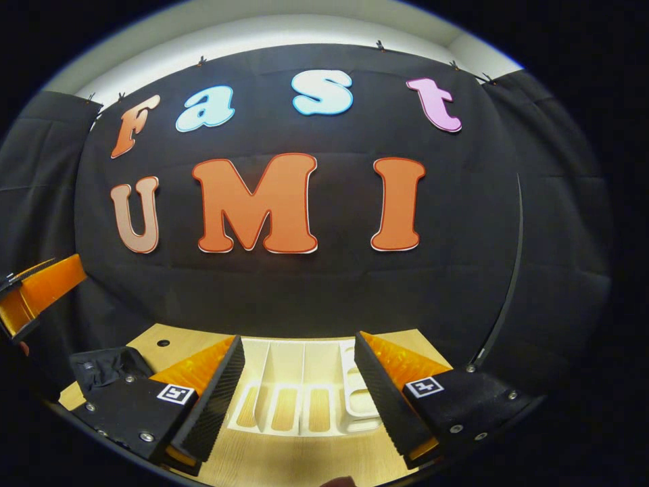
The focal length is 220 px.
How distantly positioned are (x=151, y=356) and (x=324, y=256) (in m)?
0.707

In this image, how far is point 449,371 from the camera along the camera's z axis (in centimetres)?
7.5

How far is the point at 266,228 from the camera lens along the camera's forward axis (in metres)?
0.565

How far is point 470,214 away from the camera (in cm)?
57.2

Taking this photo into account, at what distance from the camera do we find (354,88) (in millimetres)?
483

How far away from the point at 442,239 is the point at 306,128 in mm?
515

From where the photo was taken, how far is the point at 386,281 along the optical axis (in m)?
0.614

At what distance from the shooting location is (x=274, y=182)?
0.531 meters

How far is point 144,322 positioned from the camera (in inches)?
25.81

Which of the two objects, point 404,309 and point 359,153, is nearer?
point 359,153

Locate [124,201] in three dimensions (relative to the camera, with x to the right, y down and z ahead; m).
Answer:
(-0.720, -0.190, 0.535)

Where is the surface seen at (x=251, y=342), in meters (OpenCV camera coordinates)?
(-0.154, 0.250, 0.421)

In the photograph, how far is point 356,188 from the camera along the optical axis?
54.2cm

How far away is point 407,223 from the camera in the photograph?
56.5 cm

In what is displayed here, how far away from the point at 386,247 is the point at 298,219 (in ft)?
0.822

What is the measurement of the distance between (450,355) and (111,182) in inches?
63.73

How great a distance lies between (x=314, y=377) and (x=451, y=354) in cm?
66.8

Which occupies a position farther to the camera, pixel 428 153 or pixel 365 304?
pixel 365 304

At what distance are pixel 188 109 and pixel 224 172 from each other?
33.5 cm

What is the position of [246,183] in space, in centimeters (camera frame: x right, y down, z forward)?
(-20.2, -18.3, 53.6)
